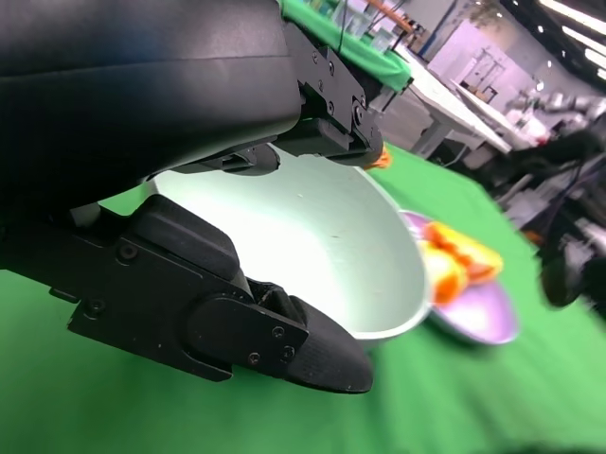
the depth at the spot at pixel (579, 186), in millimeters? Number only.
2641

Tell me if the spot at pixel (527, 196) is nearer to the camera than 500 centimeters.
Yes

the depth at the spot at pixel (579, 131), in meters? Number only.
1.725

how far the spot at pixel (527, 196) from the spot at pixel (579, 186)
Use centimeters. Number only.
38.7

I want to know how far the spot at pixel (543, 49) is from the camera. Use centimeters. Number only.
448.4

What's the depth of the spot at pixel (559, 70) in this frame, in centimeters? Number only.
445.3

